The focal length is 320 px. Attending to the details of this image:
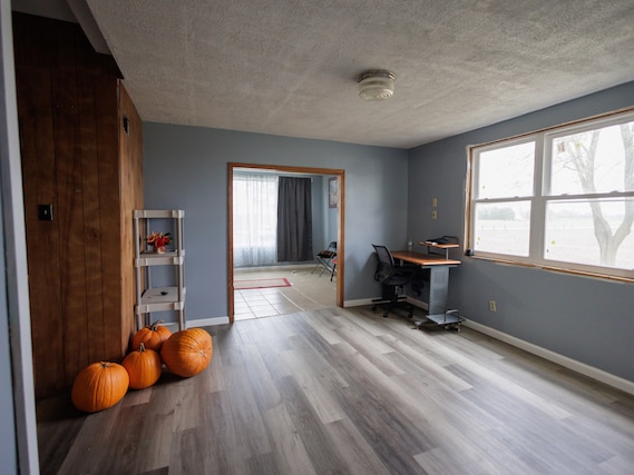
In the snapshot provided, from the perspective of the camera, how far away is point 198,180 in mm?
3836

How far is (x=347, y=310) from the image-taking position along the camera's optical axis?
4.48 metres

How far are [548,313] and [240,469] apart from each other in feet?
9.46

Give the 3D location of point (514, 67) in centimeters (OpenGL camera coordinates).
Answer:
(135, 117, -215)

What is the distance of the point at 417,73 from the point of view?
228 cm

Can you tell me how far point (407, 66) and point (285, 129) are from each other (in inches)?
77.6

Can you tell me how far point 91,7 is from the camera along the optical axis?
165 centimetres

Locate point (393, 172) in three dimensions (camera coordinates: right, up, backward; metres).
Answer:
(1.18, 0.98, -4.85)

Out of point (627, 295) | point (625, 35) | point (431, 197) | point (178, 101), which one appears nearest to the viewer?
point (625, 35)

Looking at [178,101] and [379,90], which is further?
[178,101]

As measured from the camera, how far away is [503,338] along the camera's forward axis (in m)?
3.36

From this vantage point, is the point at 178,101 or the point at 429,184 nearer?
the point at 178,101

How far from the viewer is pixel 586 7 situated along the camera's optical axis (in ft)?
4.96

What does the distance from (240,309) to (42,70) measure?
323cm

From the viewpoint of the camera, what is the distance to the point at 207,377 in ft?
8.87

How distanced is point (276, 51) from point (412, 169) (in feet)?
10.7

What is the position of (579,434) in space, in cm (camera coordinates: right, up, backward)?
(163, -122, -192)

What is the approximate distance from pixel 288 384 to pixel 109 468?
1.19 metres

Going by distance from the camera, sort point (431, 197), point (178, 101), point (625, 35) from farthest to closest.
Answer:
point (431, 197), point (178, 101), point (625, 35)

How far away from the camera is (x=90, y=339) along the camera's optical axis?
8.11 ft

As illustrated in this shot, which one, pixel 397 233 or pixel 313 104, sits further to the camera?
pixel 397 233

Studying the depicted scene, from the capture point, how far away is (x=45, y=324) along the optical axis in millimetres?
2367

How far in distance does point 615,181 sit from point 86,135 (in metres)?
4.06
